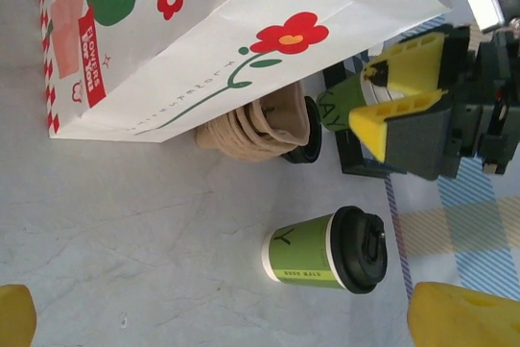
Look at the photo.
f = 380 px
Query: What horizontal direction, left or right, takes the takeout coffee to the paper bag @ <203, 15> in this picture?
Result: left
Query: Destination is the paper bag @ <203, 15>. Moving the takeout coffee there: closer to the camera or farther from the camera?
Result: closer
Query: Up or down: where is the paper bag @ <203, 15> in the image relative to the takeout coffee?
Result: up
